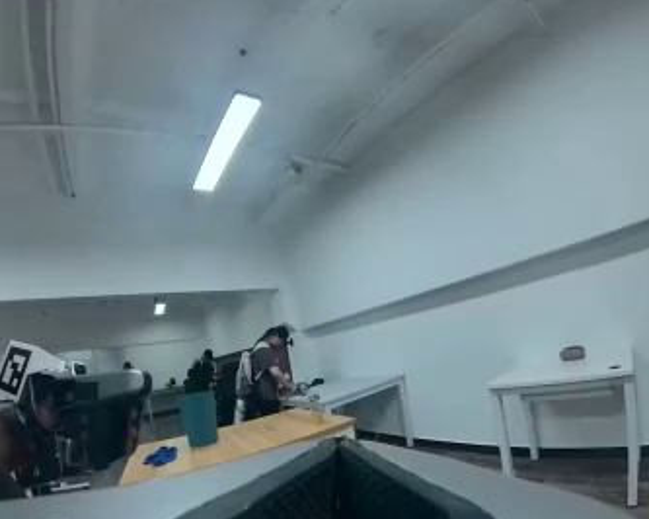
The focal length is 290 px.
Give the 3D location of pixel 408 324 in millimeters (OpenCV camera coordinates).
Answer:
(898, 689, 3000)

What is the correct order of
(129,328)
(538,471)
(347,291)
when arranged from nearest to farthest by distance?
(538,471)
(347,291)
(129,328)

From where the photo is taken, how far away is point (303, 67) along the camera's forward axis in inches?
97.07

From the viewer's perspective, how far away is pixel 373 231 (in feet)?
10.69

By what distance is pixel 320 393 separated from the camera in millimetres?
2834

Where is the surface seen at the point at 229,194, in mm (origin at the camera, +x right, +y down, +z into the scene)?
(-1339, -934, 4070)

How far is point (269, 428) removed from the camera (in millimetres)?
1743

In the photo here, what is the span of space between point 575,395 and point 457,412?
1387 mm

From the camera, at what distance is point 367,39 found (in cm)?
226.2

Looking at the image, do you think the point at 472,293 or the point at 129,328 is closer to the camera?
the point at 472,293

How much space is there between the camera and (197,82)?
241.8cm

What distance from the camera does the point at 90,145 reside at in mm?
2592

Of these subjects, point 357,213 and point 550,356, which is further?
point 357,213

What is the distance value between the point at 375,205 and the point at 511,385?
2.29 m

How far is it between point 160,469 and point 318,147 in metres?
3.49

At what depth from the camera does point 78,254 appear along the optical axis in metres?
3.17

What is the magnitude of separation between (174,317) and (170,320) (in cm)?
14.5

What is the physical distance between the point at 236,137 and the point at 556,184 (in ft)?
8.29

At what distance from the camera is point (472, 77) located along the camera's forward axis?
231.0 cm

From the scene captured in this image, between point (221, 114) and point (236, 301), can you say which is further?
point (236, 301)

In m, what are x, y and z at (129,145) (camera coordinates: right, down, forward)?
(-2.065, -1.261, 2.798)

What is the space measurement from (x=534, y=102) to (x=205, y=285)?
4207 millimetres

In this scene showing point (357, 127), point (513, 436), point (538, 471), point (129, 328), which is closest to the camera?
point (538, 471)
